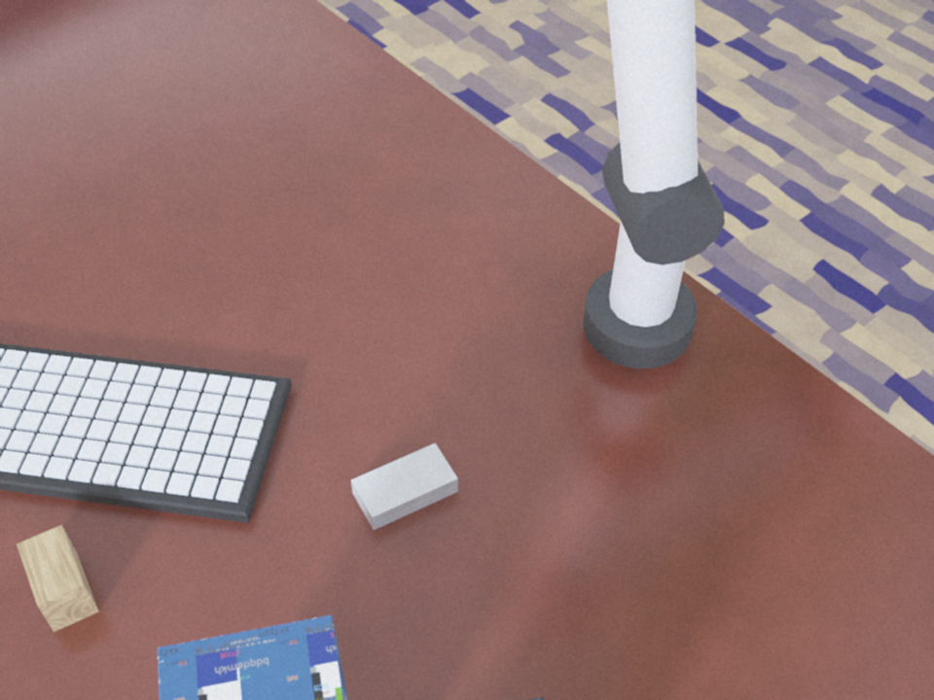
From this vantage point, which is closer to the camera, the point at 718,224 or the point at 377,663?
the point at 377,663

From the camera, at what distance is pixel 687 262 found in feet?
7.378

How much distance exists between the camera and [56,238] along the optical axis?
1024mm

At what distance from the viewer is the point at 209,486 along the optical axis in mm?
836

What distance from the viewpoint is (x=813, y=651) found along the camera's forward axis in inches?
30.45

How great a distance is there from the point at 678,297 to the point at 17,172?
25.15 inches

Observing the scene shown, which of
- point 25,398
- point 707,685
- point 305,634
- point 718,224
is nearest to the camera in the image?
point 305,634

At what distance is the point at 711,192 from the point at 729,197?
64.00 inches

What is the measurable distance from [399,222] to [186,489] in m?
0.337

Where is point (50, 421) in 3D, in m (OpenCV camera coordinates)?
(-0.324, 0.056, 0.873)

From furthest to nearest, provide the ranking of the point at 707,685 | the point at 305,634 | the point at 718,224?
the point at 718,224, the point at 707,685, the point at 305,634

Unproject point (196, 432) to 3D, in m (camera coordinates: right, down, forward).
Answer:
(-0.210, 0.064, 0.871)

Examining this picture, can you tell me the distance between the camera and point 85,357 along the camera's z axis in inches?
36.13

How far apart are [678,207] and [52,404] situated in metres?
0.505

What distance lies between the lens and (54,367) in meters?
0.907

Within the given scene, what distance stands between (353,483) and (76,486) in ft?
0.680

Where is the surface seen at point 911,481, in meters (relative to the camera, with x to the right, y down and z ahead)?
(0.341, 0.101, 0.862)

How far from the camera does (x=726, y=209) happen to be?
2348 millimetres

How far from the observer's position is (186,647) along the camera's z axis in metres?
0.591

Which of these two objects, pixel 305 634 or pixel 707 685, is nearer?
pixel 305 634

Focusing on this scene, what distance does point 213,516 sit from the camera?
0.834m

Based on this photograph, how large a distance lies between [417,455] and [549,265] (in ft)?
0.803
